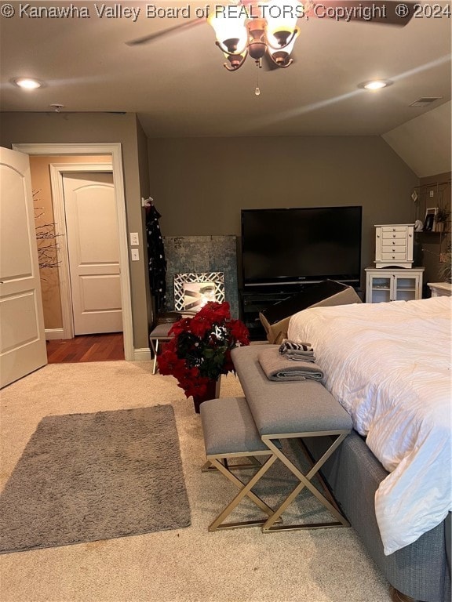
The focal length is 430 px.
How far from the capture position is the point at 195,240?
523cm

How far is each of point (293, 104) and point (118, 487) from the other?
3.43 metres

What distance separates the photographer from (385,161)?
5410mm

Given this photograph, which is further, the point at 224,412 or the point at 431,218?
the point at 431,218

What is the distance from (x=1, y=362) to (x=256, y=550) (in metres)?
2.90

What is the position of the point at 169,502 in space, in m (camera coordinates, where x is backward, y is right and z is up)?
(-2.16, -0.28, -1.01)

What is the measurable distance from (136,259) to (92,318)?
1774 mm

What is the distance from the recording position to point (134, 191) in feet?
13.8

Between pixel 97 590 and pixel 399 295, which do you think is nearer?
pixel 97 590

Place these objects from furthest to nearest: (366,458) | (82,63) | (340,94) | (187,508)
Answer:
(340,94)
(82,63)
(187,508)
(366,458)

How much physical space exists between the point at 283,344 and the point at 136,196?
2.57m

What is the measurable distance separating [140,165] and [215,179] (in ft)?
3.99

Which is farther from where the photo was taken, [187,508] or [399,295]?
[399,295]

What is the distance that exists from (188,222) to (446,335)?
146 inches

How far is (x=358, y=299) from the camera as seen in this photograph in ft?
11.7

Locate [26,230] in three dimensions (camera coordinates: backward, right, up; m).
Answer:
(-4.07, -1.88, 0.66)

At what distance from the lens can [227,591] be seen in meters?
1.63

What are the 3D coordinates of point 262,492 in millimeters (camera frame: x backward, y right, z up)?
(-2227, 189, -991)

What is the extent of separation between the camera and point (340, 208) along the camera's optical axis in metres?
5.16

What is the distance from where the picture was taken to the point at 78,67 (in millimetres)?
2875

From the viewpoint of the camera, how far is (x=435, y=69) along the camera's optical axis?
310cm

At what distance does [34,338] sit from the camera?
4.21m

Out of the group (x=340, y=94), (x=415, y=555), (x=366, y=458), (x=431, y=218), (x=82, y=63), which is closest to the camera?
(x=415, y=555)
